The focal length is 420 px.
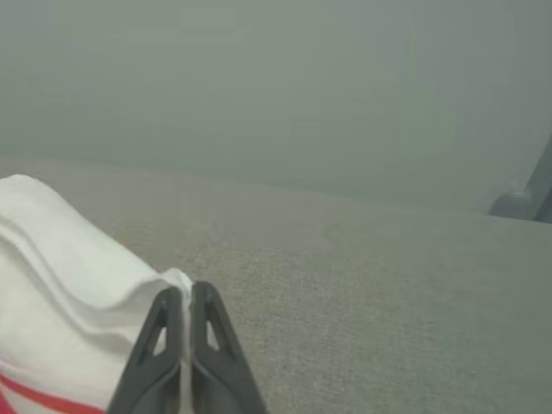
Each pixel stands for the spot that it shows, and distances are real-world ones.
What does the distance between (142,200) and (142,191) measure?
0.01 metres

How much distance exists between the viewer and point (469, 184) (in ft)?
2.08

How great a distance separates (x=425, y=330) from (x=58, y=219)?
178mm

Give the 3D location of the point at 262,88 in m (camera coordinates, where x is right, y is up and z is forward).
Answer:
(-0.022, 0.157, 0.598)

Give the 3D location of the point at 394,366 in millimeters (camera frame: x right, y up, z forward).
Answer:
(53, -72, 199)

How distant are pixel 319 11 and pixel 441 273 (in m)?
0.39

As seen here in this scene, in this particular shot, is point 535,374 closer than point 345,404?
No

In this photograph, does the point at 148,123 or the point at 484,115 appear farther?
the point at 148,123

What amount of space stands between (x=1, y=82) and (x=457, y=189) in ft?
2.34

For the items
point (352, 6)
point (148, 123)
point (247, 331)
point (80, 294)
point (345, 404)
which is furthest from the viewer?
point (148, 123)

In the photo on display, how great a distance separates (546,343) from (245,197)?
0.19 meters

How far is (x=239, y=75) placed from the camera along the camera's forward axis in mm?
592

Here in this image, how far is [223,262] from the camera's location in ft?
0.81

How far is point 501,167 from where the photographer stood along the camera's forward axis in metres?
0.61

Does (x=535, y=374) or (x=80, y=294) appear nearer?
(x=80, y=294)

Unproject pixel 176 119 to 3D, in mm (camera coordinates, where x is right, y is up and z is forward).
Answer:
(-150, 131, 639)

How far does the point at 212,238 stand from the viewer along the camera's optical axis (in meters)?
0.27

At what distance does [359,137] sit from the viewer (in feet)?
2.02

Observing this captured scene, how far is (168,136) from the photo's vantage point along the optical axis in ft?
2.15

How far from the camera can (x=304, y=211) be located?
0.31 m

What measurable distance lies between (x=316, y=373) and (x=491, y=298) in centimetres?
11.5

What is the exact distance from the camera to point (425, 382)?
0.19m

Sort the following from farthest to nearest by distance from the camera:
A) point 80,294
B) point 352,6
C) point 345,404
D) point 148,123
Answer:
point 148,123 → point 352,6 → point 345,404 → point 80,294
